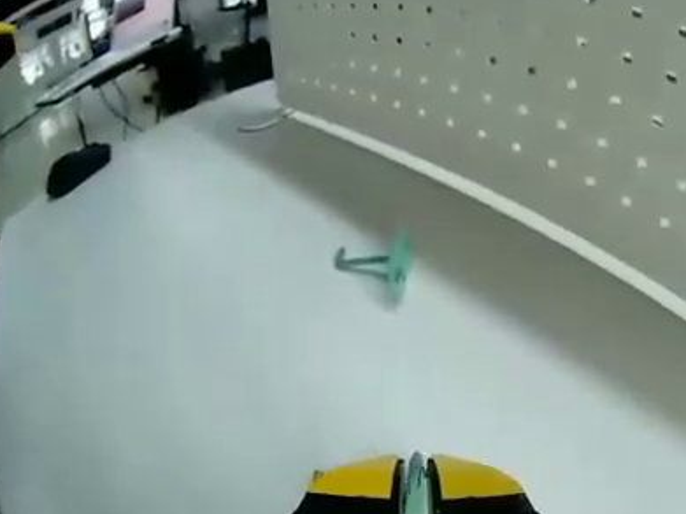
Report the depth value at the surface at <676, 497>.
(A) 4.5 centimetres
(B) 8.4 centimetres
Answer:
(B) 8.4 centimetres
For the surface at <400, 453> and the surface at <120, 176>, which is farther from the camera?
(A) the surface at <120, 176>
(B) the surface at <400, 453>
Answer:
(A) the surface at <120, 176>
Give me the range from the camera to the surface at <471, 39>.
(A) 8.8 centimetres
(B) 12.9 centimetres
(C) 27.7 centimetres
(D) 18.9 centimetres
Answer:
(D) 18.9 centimetres
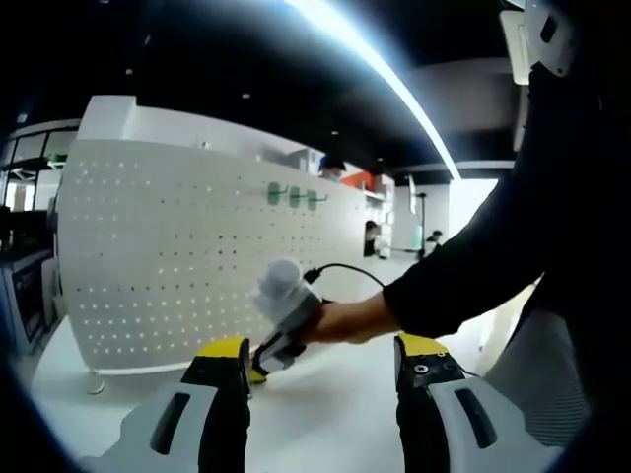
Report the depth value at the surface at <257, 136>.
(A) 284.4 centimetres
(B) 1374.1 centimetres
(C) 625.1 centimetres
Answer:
(A) 284.4 centimetres
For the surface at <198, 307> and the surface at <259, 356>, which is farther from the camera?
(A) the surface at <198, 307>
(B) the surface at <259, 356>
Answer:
(A) the surface at <198, 307>
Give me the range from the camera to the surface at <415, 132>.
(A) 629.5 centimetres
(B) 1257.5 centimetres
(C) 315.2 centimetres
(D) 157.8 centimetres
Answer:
(C) 315.2 centimetres
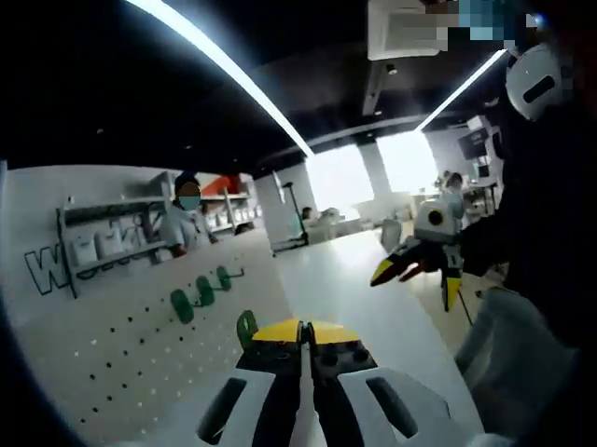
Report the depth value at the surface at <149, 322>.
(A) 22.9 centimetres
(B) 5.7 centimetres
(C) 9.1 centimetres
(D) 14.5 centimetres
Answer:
(D) 14.5 centimetres
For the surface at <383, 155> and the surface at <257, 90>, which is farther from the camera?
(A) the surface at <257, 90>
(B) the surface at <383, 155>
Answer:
(B) the surface at <383, 155>
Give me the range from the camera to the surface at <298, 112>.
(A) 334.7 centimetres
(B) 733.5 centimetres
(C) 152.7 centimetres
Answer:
(A) 334.7 centimetres
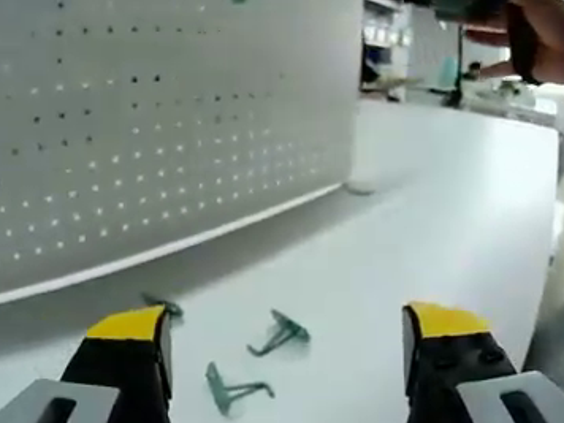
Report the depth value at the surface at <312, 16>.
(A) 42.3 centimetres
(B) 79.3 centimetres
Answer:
(A) 42.3 centimetres
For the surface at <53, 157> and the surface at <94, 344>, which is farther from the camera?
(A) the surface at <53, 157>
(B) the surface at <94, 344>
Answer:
(A) the surface at <53, 157>
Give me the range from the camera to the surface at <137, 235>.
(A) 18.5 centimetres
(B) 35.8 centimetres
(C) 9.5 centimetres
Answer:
(B) 35.8 centimetres
